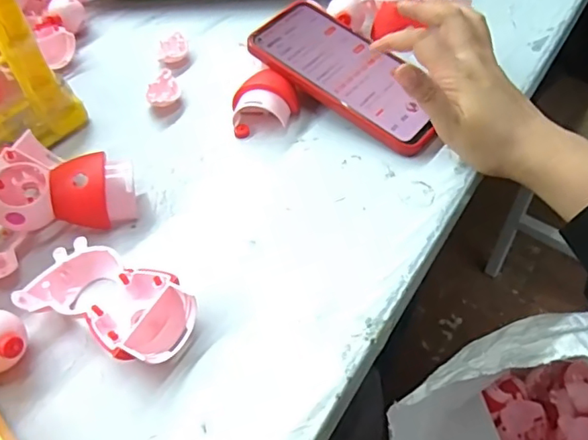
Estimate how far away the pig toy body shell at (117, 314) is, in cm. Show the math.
Edge pixels: (41, 273), (182, 347)
True size ≈ 9.5 cm
Apparent size = √((182 - 41)² + (347 - 273)²) = 159 px
Focal length ≈ 540 px
Depth = focal length × true size / apparent size = 540 × 9.5 / 159 = 32.3 cm
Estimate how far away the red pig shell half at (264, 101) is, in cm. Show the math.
Edge pixels: (235, 136), (295, 88)
True size ≈ 6.1 cm
Apparent size = √((295 - 235)² + (136 - 88)²) = 77 px
Depth = focal length × true size / apparent size = 540 × 6.1 / 77 = 42.8 cm
